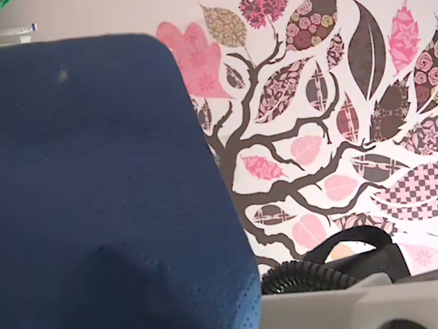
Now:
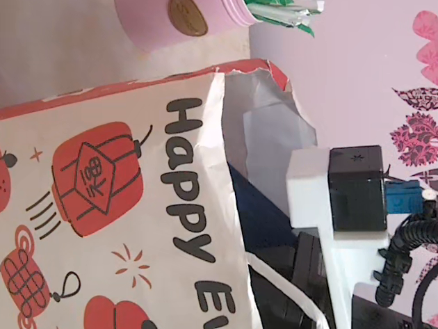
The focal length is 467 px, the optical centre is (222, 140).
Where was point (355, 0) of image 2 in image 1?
[101, 12]
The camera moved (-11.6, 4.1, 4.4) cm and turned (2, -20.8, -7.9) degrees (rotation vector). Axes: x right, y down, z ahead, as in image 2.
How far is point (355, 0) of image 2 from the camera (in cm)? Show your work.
In image 1: (101, 12)
Lens distortion: small, but non-square pixels can throw off triangulation
Depth by eye ≈ 86.4 cm
